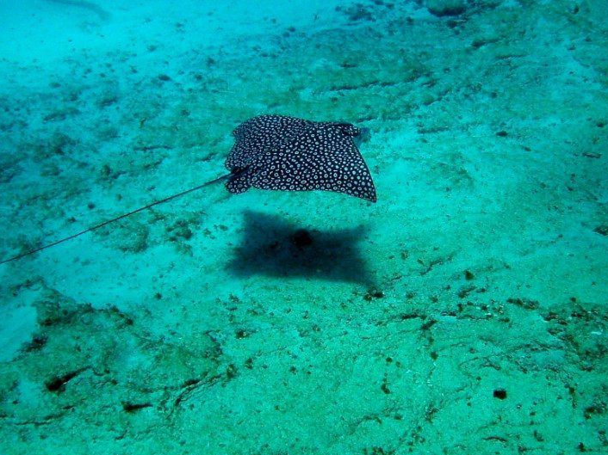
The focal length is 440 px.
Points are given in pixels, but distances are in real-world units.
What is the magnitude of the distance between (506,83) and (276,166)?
5.04 meters

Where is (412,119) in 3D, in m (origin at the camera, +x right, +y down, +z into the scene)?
(1.70, -1.70, 6.82)

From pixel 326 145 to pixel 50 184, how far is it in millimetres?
3911

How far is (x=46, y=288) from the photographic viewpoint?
4.67 meters

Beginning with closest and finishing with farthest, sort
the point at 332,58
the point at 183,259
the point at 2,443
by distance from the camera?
the point at 2,443 < the point at 183,259 < the point at 332,58

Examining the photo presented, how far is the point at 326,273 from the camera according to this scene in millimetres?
4800

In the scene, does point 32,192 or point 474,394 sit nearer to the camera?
point 474,394

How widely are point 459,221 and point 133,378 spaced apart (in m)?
3.88

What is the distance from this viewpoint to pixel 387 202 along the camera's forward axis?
5566 millimetres

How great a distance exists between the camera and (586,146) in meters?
6.02

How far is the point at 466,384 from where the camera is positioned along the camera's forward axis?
12.0 feet

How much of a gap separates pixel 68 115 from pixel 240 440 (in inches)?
236

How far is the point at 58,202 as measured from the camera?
223 inches

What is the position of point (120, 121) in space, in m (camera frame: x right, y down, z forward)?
(-2.94, -1.69, 6.93)

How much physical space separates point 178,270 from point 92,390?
155 cm

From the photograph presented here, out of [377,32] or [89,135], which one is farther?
[377,32]

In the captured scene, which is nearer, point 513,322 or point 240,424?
point 240,424

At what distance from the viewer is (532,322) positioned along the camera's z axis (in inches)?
160

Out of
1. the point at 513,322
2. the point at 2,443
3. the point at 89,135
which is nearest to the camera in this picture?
the point at 2,443

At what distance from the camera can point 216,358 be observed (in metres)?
3.96

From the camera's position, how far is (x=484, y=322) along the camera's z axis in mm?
4122

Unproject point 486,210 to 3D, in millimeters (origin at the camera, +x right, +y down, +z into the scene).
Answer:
(2215, -212, 5327)

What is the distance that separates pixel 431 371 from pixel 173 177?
13.6ft
